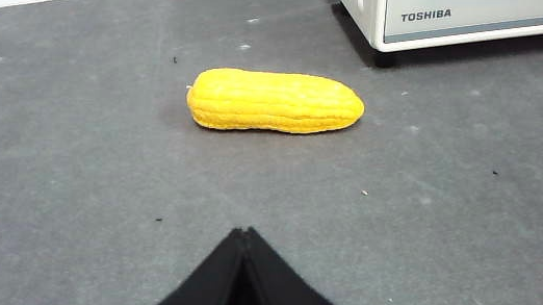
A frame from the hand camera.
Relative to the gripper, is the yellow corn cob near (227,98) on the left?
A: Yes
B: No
A: Yes
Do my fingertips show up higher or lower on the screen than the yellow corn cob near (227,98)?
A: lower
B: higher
A: lower
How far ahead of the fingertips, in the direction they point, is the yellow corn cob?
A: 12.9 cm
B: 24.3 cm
B: 24.3 cm
